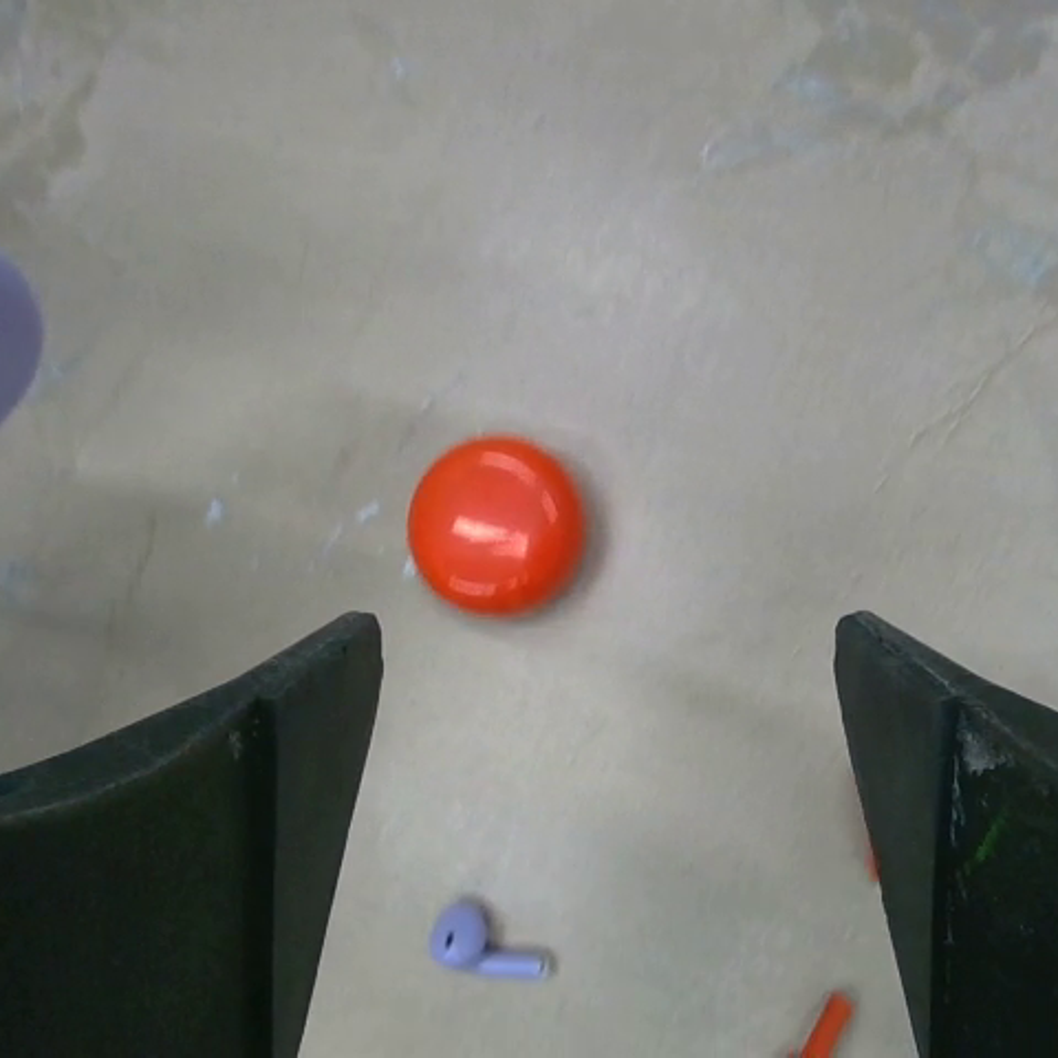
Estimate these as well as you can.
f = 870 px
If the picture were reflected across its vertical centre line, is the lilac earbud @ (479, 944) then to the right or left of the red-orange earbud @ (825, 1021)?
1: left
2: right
2

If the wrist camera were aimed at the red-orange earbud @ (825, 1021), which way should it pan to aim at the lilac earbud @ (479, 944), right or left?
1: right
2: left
2

